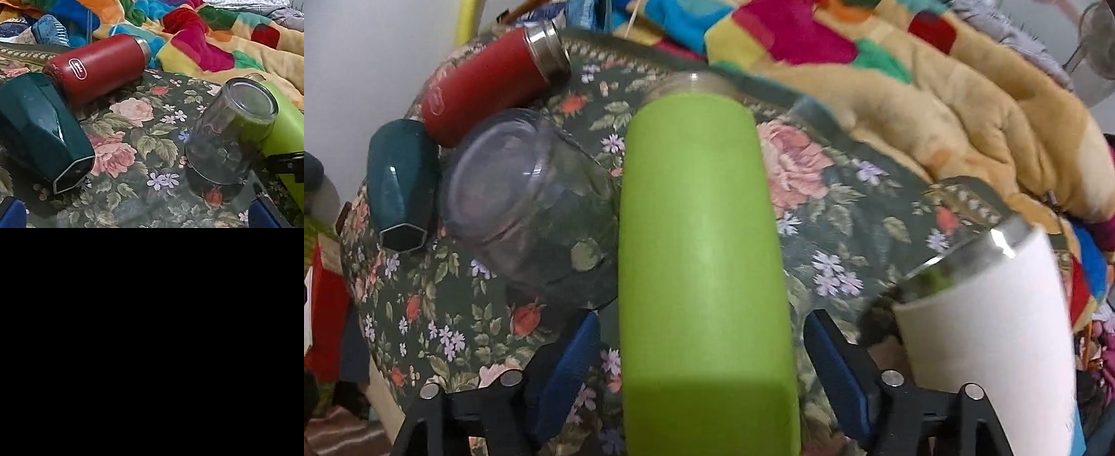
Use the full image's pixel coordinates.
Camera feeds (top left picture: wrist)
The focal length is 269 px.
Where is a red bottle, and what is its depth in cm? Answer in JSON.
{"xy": [98, 70], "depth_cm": 26.5}
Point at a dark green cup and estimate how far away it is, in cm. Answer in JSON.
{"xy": [41, 131], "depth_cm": 18.7}
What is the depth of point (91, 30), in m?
0.55
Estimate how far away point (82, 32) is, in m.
0.55
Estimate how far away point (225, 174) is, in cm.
23.8
